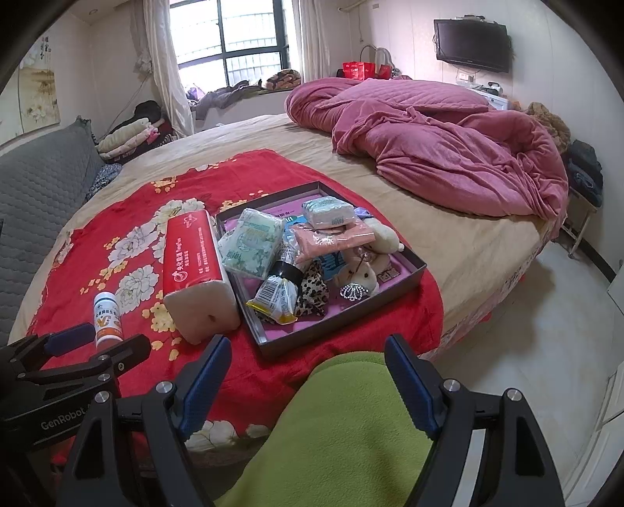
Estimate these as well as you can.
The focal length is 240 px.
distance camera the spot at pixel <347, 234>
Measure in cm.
Around 27.3 centimeters
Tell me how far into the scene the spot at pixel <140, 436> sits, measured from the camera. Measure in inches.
Around 7.0 inches
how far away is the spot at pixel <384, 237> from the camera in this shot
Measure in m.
Around 0.277 meters
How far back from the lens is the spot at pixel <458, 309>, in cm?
Around 32.1 centimeters
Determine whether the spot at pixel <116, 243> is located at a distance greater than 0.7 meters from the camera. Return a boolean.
False
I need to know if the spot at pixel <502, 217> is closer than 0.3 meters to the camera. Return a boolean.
False
